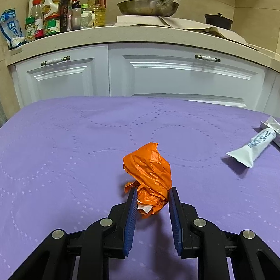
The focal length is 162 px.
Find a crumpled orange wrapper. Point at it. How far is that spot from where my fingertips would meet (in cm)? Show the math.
Where the fingertips would meet: pixel (154, 195), depth ≈ 13.1 cm
Crumpled orange wrapper: pixel (148, 171), depth ≈ 12.7 cm
Forward = object depth - fingertip depth = 12.7 - 13.1 = -0.4 cm
Right of the fingertips ≈ -0.4 cm
Down from the fingertips ≈ -2.1 cm
Straight-line distance = sqrt(forward^2 + right^2 + down^2) = sqrt((-0.4)^2 + (-0.4)^2 + (-2.1)^2) = 2.2 cm
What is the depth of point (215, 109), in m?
0.345
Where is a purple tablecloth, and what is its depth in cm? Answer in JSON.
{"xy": [48, 166], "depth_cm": 18.5}
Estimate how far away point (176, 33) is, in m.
0.473
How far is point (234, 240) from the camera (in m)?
0.070
